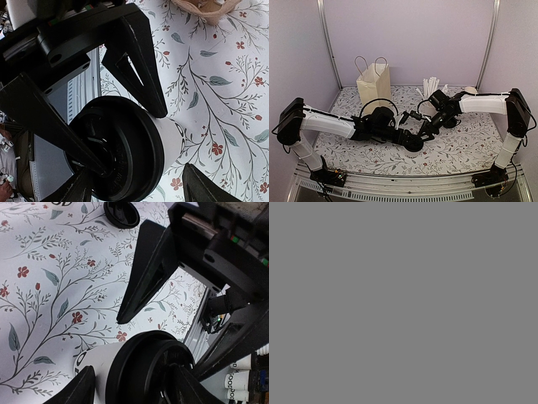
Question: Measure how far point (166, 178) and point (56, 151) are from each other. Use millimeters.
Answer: 334 mm

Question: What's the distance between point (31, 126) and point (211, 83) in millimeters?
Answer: 197 mm

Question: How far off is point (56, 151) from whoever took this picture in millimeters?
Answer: 363 mm

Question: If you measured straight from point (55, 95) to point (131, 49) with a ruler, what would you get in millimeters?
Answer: 428 mm

